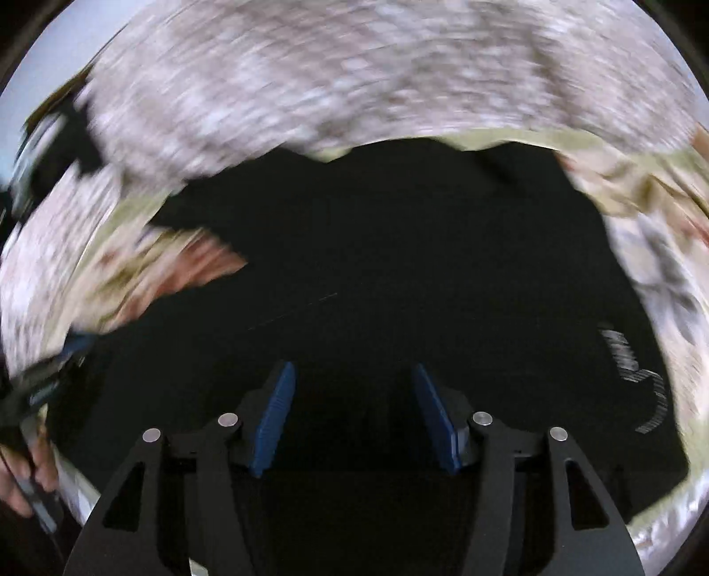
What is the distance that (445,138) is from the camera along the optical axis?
309 mm

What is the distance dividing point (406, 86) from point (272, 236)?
299mm

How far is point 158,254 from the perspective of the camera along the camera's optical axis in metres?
0.280

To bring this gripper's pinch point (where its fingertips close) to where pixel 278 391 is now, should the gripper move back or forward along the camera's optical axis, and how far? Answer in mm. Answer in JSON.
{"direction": "back", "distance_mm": 31}

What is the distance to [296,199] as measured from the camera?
256 millimetres

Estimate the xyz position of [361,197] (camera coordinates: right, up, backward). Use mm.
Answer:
(8, 91, -239)

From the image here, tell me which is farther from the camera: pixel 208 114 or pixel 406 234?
pixel 208 114

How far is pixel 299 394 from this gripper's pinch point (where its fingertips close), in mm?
35

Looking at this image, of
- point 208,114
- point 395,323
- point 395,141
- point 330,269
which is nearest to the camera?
point 395,323

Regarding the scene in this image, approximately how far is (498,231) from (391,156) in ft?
0.485

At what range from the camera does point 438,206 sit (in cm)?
20.8

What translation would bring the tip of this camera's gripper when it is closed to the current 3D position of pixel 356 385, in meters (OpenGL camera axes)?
(0.001, -0.009, -0.006)

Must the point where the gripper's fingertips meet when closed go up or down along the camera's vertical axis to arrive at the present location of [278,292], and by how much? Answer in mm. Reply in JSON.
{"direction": "up", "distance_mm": 40}

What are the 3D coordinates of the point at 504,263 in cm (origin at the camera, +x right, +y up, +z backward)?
(10.1, 2.2, -16.0)

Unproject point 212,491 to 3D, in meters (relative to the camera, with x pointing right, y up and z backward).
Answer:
(-0.034, -0.047, -0.046)

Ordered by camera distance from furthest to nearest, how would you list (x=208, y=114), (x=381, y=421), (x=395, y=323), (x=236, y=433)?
(x=208, y=114) → (x=395, y=323) → (x=381, y=421) → (x=236, y=433)

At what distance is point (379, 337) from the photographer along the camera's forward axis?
0.151 m

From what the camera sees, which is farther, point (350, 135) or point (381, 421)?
point (350, 135)

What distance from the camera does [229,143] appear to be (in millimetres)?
369

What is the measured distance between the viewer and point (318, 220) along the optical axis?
231 mm

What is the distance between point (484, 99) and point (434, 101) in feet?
0.278

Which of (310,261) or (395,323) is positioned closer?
(395,323)

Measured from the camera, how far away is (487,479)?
50 millimetres

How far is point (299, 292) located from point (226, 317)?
5.9 cm

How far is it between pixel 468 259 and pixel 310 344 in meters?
0.115

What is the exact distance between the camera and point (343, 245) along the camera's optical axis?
20.4cm

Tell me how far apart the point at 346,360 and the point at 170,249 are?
27.1cm
